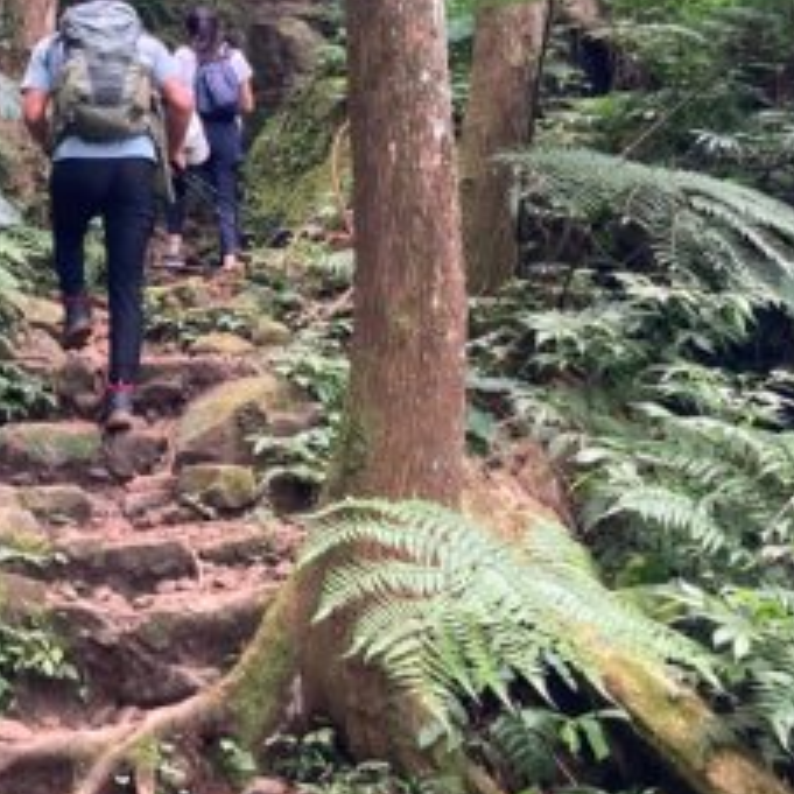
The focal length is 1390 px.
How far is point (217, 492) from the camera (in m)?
5.539
